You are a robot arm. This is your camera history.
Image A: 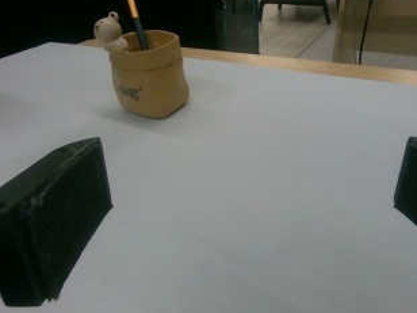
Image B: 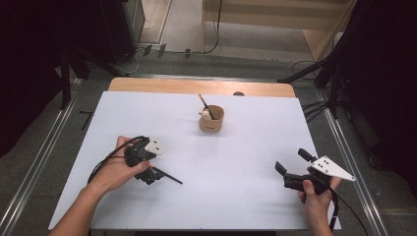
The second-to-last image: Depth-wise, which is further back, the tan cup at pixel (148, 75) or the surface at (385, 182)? The tan cup at pixel (148, 75)
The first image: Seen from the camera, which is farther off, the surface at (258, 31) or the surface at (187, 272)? The surface at (258, 31)
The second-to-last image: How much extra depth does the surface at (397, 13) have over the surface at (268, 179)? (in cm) About 98.1 cm
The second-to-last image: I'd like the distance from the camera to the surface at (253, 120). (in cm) About 31.2 cm
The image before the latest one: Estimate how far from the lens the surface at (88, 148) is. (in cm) About 8.4 cm
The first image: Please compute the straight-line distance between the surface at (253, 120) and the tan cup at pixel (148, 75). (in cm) About 11.8 cm
